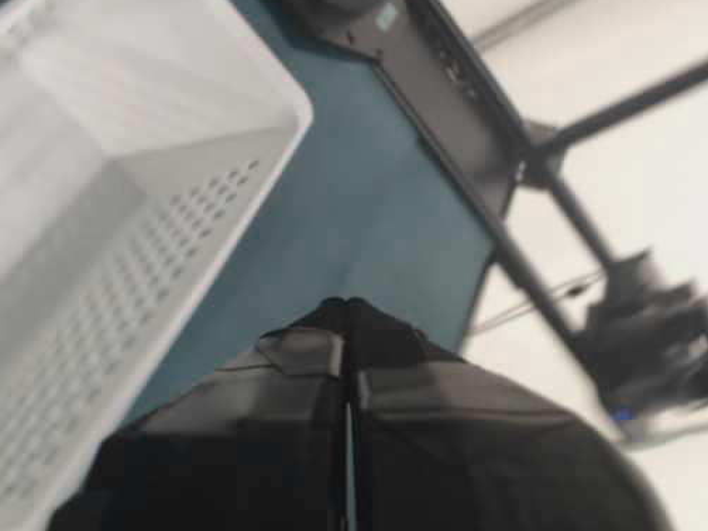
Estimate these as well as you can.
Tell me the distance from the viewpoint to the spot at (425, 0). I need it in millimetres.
roughly 870 millimetres
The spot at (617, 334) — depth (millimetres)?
roughly 902 millimetres
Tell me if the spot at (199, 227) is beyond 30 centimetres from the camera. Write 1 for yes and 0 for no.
1
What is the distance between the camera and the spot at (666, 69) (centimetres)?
roughly 137.5 centimetres
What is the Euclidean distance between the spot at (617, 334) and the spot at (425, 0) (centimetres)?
roughly 38.2 centimetres
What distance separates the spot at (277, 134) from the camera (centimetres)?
roughly 49.7 centimetres
